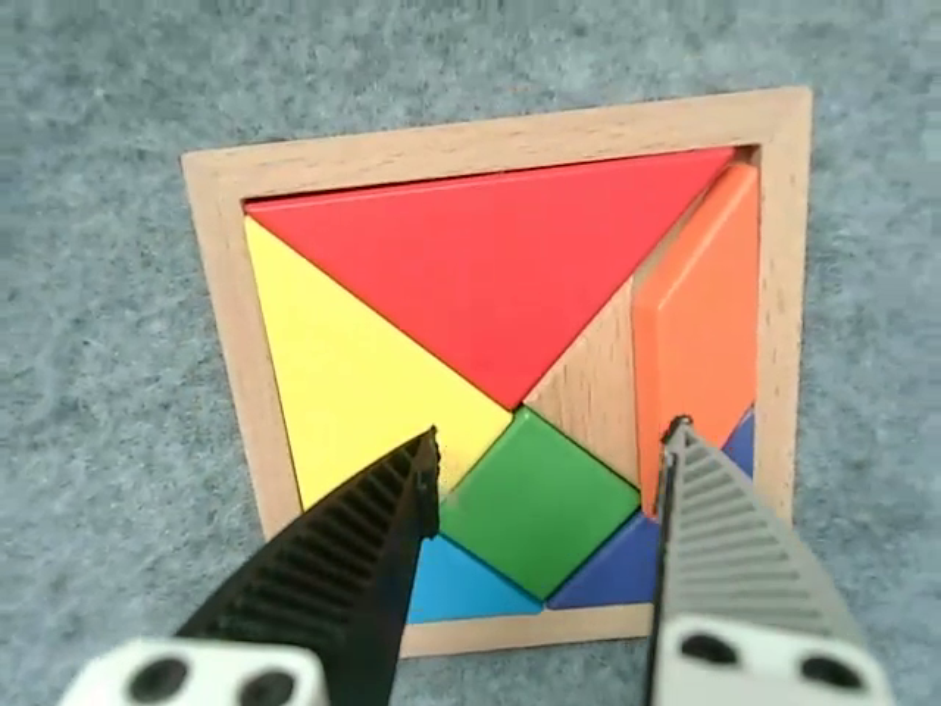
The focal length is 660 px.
Question: After a horizontal flip of the picture, which one should I tell a viewer is the leftmost, the green square or the orange parallelogram?
Answer: the orange parallelogram

Question: Nudge the yellow triangle located at (346,383) a little leftward in the picture: are the green square and the yellow triangle located at (346,383) then further apart or closer together?
Answer: further apart

Question: In a left-to-right mirrored copy of this picture, which half holds the orange parallelogram: right or left?
Answer: left

Question: To set a block down between the large red triangle located at (493,266) and the yellow triangle located at (346,383) in the image, which side of the large red triangle located at (493,266) should it go on, left or right?
Answer: left

Question: In standard image coordinates, where y grows downward, which of the orange parallelogram or the green square has the smaller y value?
Answer: the orange parallelogram

